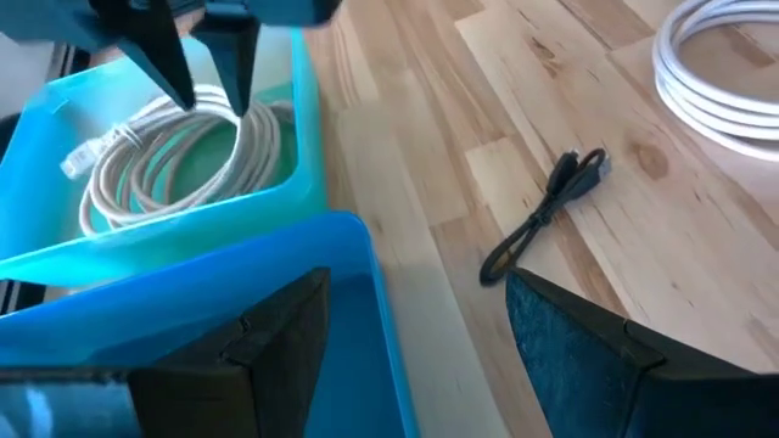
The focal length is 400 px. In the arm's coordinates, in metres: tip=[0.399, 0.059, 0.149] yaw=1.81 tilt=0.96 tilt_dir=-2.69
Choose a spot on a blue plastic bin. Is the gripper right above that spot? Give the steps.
Blue plastic bin: pixel (166, 304)
Where the gripper would land: (482, 388)
Offset right in the image ≈ -0.194 m
Offset up in the image ≈ 0.052 m
Image right, in the arm's axes = (cos(yaw), sin(yaw)) = (cos(1.81), sin(1.81)) = (-0.237, 0.972)
Image up, in the arm's axes = (-sin(yaw), cos(yaw)) = (-0.972, -0.237)
Move = offset right × image right + offset up × image up = -0.194 × (-0.237, 0.972) + 0.052 × (-0.972, -0.237) = (-0.005, -0.201) m
Goal = tip + move = (0.399, 0.059) + (-0.005, -0.201) = (0.394, -0.142) m
Length of the move = √((-0.005)² + (-0.201)²) = 0.201 m
Lined up (within 0.02 m)? 0.201 ≥ 0.02, so no
